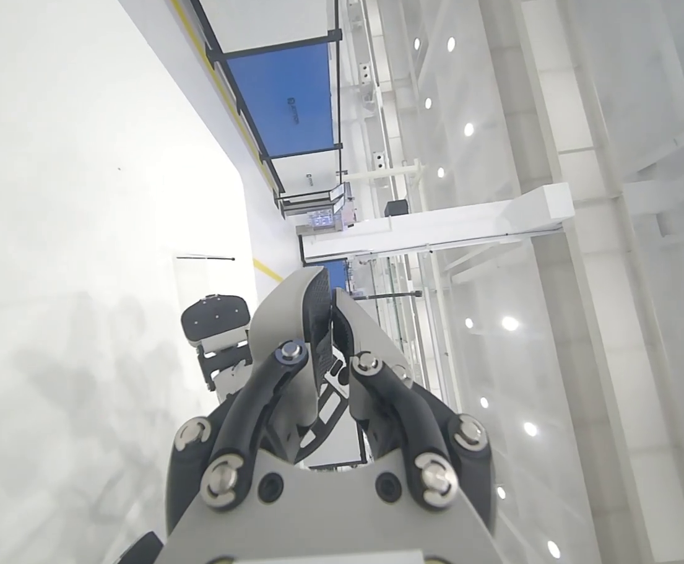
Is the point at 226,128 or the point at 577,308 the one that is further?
the point at 577,308

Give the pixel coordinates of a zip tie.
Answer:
[390,295]

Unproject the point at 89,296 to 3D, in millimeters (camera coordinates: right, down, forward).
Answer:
(-219, 12, 231)

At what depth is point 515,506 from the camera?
11.142ft

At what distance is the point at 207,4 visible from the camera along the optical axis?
1.726m

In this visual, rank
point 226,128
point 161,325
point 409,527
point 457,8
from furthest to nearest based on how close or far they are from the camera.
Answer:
point 457,8, point 226,128, point 161,325, point 409,527

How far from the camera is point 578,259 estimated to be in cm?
237.6

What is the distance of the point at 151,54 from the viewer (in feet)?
1.242

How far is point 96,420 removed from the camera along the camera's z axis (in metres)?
0.215

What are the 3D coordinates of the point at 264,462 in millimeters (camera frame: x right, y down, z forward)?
(-18, 42, 63)

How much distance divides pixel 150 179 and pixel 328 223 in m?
3.664

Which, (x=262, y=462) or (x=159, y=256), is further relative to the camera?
(x=159, y=256)

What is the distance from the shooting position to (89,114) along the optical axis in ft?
0.847

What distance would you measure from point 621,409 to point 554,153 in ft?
6.938

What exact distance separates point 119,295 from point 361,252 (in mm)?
3504

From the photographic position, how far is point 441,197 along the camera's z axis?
4304 millimetres

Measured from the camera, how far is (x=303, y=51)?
202.0 cm

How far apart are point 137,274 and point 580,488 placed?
12.852 feet
